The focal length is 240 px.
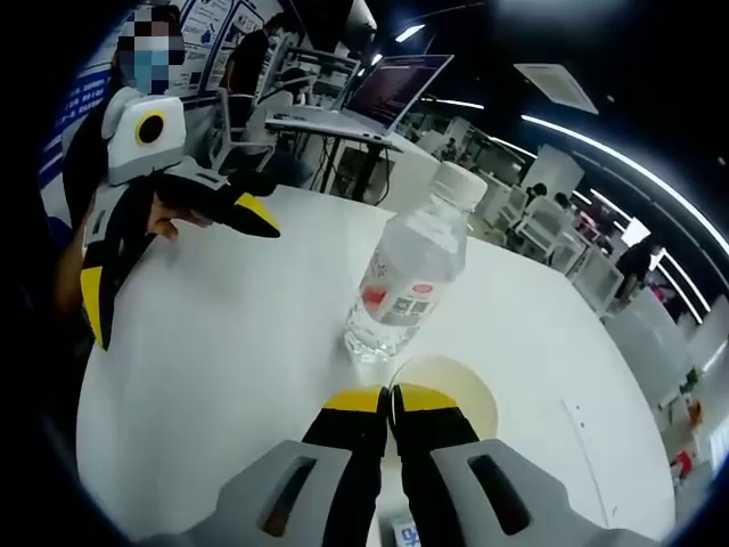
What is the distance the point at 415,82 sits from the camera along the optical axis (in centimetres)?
37.9

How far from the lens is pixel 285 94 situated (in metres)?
1.17

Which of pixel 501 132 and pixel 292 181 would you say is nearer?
pixel 292 181

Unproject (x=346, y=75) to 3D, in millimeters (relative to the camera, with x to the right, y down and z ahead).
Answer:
(-718, -3552, 3142)

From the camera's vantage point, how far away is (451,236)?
0.14 metres

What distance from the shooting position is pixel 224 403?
131 mm

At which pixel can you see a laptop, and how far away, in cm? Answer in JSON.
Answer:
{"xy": [399, 91], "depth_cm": 41.2}

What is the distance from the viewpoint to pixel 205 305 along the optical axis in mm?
181

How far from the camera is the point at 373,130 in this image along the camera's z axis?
43.2 cm

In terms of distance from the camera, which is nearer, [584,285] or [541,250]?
[584,285]

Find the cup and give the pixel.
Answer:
(461, 393)

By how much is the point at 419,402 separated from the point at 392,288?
0.254ft

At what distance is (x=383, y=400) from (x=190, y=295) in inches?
8.33

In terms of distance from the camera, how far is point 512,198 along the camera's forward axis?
2.92m

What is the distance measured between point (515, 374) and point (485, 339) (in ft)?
0.22

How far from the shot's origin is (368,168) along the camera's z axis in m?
0.65

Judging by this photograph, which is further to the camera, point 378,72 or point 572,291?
point 572,291

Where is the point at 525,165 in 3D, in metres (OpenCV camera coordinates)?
(2.791, -2.253, 3.964)

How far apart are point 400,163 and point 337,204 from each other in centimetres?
139.6

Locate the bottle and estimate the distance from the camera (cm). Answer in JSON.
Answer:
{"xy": [410, 279], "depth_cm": 14.7}
